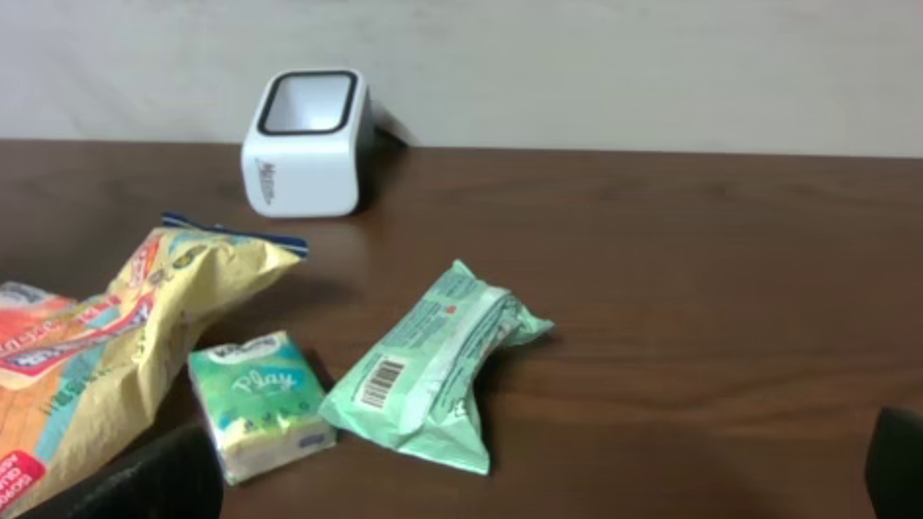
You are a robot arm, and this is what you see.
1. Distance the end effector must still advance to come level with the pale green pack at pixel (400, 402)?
16.3 cm
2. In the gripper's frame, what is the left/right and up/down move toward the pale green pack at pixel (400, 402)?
6.1 cm to the left, 11.5 cm down
